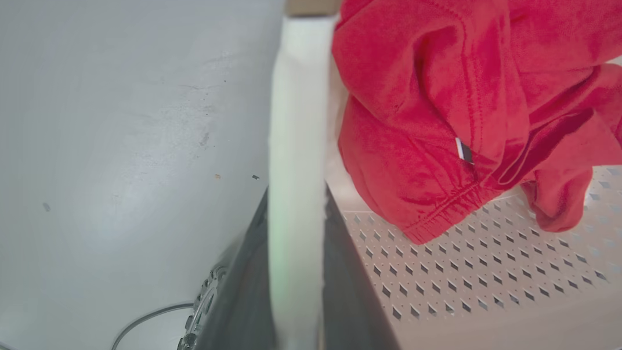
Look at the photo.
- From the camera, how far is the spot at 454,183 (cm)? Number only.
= 21.6
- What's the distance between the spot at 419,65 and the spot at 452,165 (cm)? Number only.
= 8.3
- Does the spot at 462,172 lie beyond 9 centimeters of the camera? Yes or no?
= Yes.
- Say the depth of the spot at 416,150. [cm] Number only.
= 20.9
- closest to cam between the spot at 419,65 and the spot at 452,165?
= spot at 419,65
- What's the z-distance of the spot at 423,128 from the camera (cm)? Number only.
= 19.6
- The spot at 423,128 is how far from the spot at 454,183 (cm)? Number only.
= 5.3
